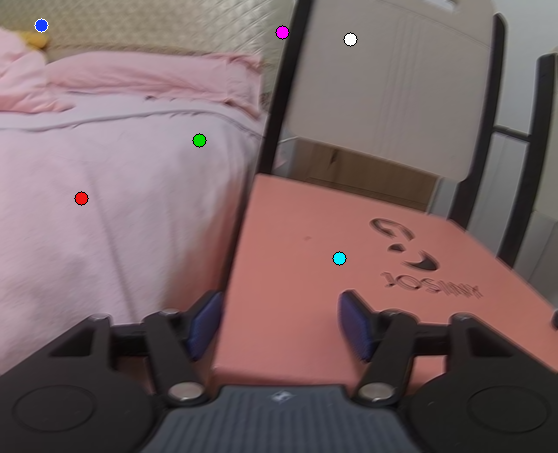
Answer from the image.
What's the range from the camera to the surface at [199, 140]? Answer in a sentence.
The depth is 32.8 cm.
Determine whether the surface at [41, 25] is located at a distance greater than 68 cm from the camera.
yes
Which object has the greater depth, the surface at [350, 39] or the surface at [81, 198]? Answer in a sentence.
It's the surface at [350, 39].
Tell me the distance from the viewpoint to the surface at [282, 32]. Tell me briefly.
Somewhere near 101.8 cm.
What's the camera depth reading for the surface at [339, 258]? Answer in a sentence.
The depth is 22.2 cm.
